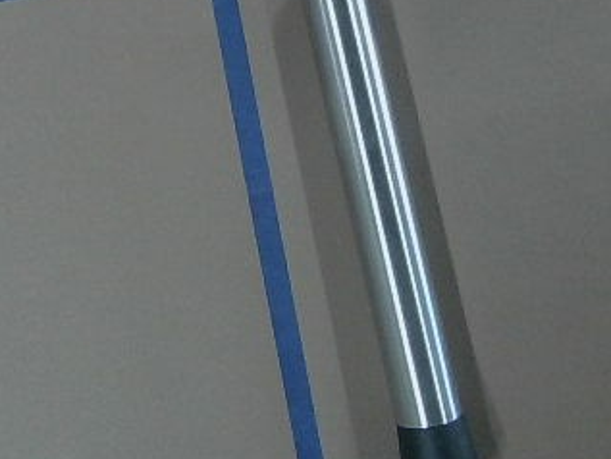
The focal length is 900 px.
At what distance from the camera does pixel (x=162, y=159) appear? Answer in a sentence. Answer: Looking through the camera, pixel (x=162, y=159) is about 13.3 in away.
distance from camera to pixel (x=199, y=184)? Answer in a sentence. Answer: The distance between the lens and pixel (x=199, y=184) is 13.4 in.
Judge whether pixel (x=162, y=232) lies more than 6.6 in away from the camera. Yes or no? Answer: Yes
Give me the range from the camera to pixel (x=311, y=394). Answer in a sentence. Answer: Pixel (x=311, y=394) appears at a camera distance of 13.9 in.
